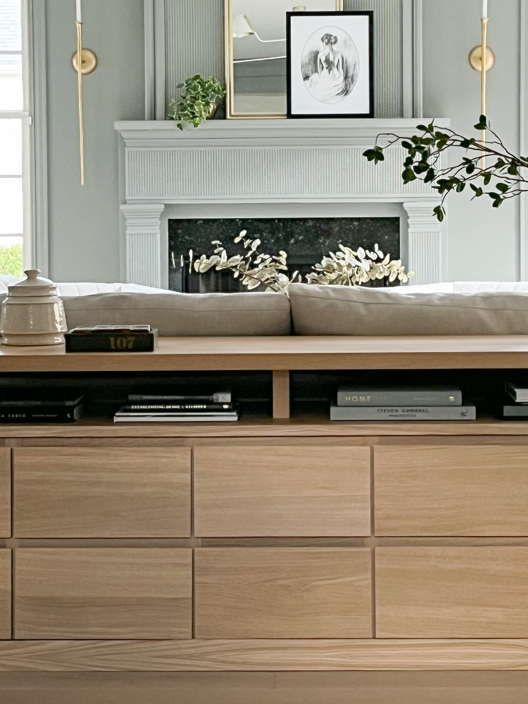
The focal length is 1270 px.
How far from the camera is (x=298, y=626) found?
2.71 metres

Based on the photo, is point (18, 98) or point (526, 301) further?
point (18, 98)

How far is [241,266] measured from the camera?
6.43 m

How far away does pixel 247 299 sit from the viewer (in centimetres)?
303

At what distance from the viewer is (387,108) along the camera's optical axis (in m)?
6.51

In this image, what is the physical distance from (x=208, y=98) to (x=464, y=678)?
13.8 ft

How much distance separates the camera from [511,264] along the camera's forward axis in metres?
6.64

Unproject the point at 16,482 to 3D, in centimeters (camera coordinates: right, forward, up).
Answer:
(-52, 270, -27)

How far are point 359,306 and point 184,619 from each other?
2.67 ft

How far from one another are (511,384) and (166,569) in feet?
2.75

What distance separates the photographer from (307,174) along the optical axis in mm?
6403

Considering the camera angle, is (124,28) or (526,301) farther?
(124,28)

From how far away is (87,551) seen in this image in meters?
2.71

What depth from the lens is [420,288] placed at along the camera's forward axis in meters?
3.81

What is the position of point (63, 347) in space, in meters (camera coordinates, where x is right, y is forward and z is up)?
(-0.43, 2.76, 0.01)

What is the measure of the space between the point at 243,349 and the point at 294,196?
380 cm

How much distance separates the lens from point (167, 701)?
2563 mm

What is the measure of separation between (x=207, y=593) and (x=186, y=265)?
401cm

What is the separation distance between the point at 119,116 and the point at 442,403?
14.1 ft

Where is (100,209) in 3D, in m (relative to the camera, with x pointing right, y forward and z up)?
(-0.87, 6.67, 0.75)

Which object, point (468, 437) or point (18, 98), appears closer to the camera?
point (468, 437)
